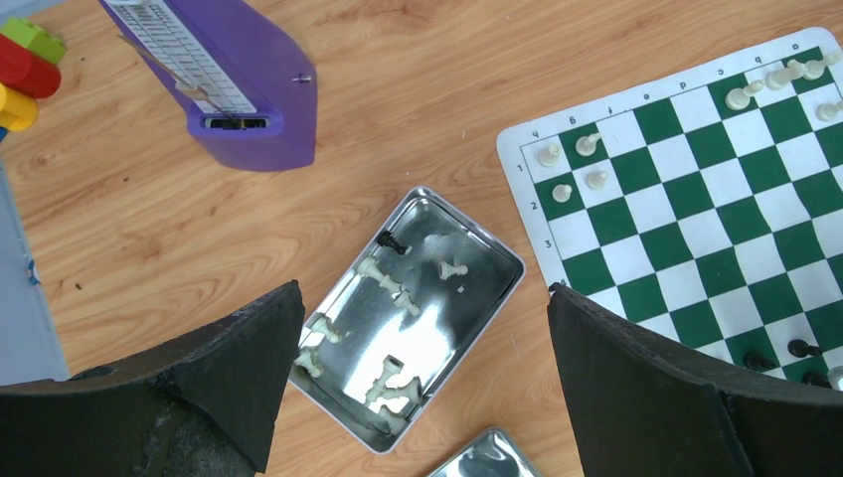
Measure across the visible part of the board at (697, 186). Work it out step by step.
Physical size ≈ 25.7 cm
Edge pixels: (661, 79), (752, 349)
Size in pixels = √((752 - 661)² + (349 - 79)²) = 285 px
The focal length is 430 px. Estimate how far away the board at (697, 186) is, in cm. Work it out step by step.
Distance from the camera = focal length · physical size / size in pixels = 430 · 25.7 / 285 = 38.8 cm
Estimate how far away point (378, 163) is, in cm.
40.4
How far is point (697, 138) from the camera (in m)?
0.394
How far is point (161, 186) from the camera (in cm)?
40.9
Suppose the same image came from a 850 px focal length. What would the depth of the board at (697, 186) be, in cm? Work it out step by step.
Distance from the camera = focal length · physical size / size in pixels = 850 · 25.7 / 285 = 76.6 cm
